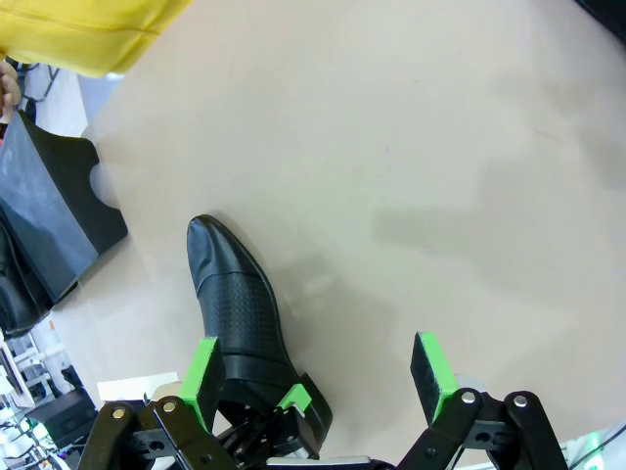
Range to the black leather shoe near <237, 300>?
Its depth is about 32.6 cm.
